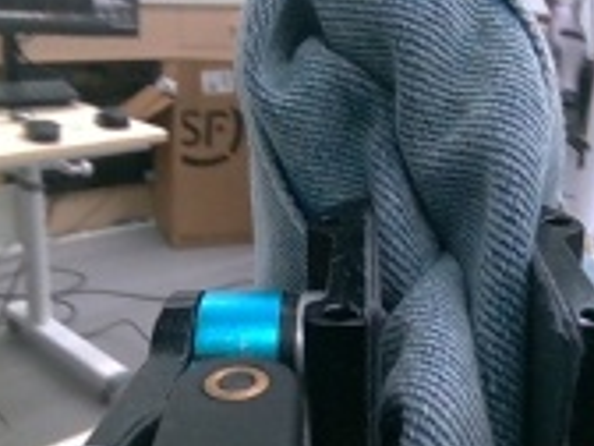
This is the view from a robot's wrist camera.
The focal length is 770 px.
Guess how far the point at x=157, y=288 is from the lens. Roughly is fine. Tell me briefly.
From the viewpoint of this photo, the point at x=157, y=288 is 245cm away.
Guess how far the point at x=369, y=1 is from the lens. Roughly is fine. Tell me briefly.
From the viewpoint of this photo, the point at x=369, y=1 is 11cm away.
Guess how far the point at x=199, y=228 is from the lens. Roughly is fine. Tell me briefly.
From the viewpoint of this photo, the point at x=199, y=228 is 281cm away.
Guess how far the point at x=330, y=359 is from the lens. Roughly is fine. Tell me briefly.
From the viewpoint of this photo, the point at x=330, y=359 is 8cm away.
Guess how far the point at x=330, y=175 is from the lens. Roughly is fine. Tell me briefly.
From the viewpoint of this photo, the point at x=330, y=175 is 12cm away.
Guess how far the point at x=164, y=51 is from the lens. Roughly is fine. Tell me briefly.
From the viewpoint of this photo, the point at x=164, y=51 is 292cm away.
